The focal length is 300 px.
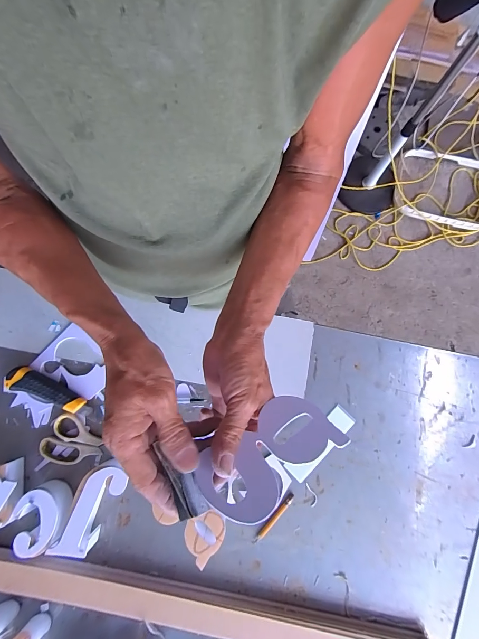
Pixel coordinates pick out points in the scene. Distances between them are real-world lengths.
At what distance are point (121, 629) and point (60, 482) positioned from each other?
0.24 meters

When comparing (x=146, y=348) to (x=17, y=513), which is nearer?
(x=146, y=348)

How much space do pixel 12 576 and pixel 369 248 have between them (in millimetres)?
1460

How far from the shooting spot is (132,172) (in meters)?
0.26

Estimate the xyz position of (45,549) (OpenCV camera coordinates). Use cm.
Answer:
(-28.0, 33.2, 43.9)

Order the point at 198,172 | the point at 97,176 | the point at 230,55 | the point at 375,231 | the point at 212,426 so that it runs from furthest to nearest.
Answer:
the point at 375,231
the point at 212,426
the point at 198,172
the point at 97,176
the point at 230,55

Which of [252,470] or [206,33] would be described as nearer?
[206,33]

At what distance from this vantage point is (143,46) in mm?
173

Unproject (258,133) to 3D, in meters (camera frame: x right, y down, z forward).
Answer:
(0.017, -0.164, 0.268)

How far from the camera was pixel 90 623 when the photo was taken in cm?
46.5

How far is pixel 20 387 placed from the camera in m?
0.50

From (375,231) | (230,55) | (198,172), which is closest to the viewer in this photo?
(230,55)

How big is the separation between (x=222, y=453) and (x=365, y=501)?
0.37m

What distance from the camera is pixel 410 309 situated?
1.31 m

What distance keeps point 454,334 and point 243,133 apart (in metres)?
1.39

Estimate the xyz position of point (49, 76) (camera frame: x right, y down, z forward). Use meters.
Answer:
(-0.112, -0.143, 0.179)

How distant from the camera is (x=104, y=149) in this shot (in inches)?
9.00

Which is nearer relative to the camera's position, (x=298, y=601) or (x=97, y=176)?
(x=97, y=176)

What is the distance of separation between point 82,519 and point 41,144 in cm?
48.3

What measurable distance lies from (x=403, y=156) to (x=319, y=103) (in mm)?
1378

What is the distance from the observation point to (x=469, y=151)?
1405 millimetres

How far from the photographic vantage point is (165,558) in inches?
18.73

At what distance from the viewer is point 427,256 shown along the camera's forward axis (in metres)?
1.35
